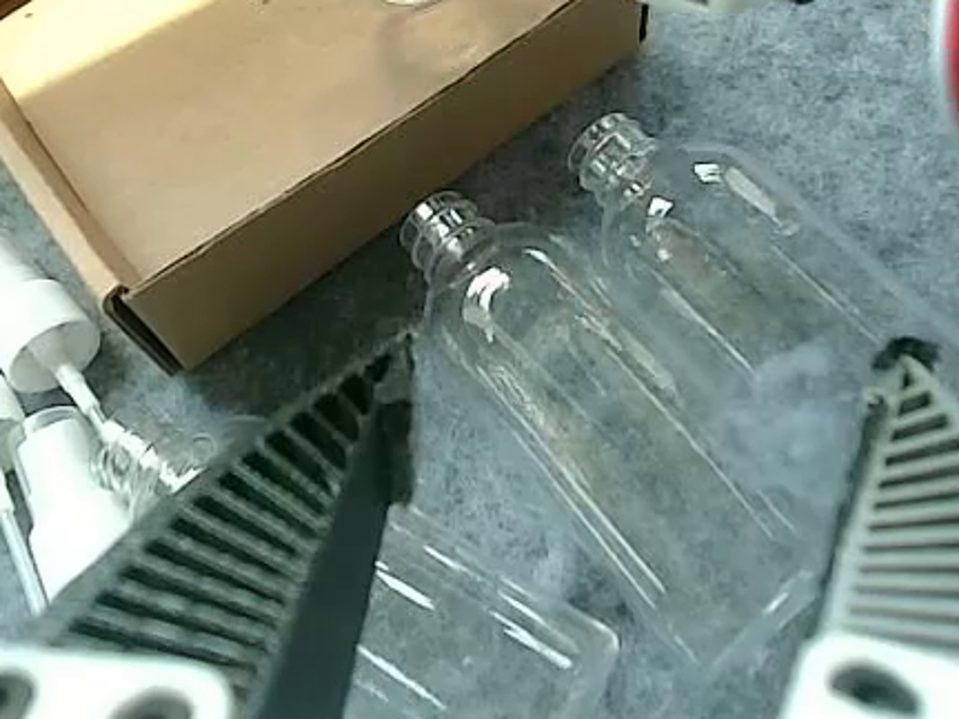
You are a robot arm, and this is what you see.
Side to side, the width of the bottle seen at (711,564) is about 1.4 inches.
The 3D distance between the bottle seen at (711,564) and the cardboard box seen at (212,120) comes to 6.7 inches.
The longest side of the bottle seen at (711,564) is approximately 4.6 inches.
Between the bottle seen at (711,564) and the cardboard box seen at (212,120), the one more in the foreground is the bottle.
